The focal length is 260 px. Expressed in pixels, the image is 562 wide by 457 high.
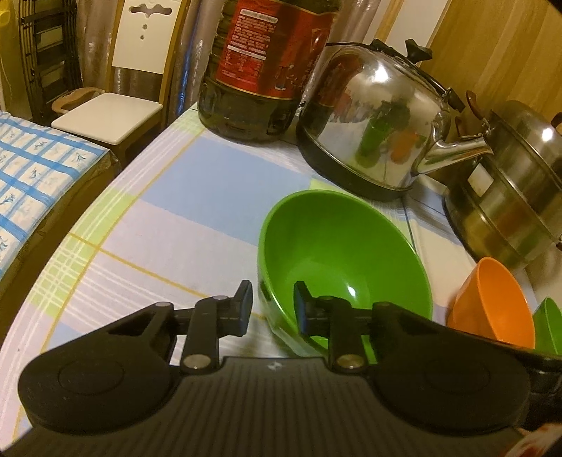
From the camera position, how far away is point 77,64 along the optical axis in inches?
48.25

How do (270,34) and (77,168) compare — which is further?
(77,168)

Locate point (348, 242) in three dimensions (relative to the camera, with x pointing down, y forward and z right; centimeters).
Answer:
(1.8, 23.0, 6.6)

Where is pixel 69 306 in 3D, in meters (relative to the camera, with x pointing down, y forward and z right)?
(0.067, 0.156, -0.166)

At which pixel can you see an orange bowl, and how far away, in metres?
(492, 304), 0.262 metres

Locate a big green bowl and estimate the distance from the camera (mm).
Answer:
(342, 260), 233 mm

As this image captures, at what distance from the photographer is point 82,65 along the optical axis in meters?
1.245

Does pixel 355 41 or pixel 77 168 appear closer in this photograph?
pixel 77 168

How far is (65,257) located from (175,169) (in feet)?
0.548

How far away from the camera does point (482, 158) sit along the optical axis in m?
0.338

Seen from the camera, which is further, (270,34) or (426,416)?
(270,34)

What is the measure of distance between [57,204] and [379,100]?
0.747 metres

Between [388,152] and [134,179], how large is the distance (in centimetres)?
33.0

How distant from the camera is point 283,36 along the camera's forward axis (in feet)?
0.856

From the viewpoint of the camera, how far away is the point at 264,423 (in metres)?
0.041

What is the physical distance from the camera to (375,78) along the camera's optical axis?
0.293 m

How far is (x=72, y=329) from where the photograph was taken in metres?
0.146

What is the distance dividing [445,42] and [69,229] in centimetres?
102.6

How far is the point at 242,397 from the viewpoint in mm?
48
